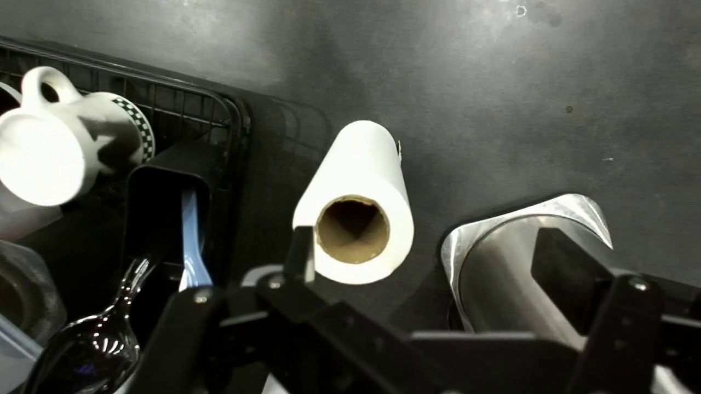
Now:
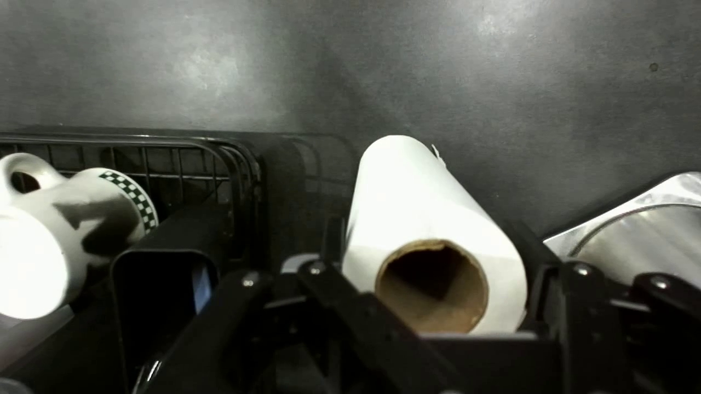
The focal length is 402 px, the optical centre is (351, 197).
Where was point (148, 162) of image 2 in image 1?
[155, 98]
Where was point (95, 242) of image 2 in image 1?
[105, 155]
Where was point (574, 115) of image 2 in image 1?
[505, 133]
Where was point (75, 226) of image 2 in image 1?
[94, 139]
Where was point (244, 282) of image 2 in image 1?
on the gripper
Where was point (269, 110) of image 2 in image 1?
[266, 76]
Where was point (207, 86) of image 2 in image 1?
[216, 42]
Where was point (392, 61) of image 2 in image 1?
[375, 58]
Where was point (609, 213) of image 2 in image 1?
[514, 213]
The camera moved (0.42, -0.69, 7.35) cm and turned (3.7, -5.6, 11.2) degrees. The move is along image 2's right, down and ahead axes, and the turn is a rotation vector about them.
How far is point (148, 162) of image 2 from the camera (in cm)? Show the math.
Match in image 1: (155, 98)
Lens distortion: small
Corrected for the turn = (155, 98) rotated by (-3.7, 5.6, -11.2) degrees = (191, 163)
Parallax in x = 191 - 148 = 43 px
Pixels from centre = 191 - 351 = -160 px
Depth = (focal length * move right - pixels from centre * move ahead) / parallax = (402 * 0.42 - (-160) * 7.35) / 43 = (168.84 - (-1176)) / 43 = 1344.84 / 43 = 31.3 cm
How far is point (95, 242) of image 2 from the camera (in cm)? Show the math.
Match in image 1: (105, 155)
Lens distortion: small
Corrected for the turn = (105, 155) rotated by (-3.7, 5.6, -11.2) degrees = (155, 225)
Parallax in x = 155 - 95 = 60 px
Pixels from centre = 155 - 351 = -196 px
Depth = (focal length * move right - pixels from centre * move ahead) / parallax = (402 * 0.42 - (-196) * 7.35) / 60 = (168.84 - (-1440.6)) / 60 = 1609.44 / 60 = 26.8 cm
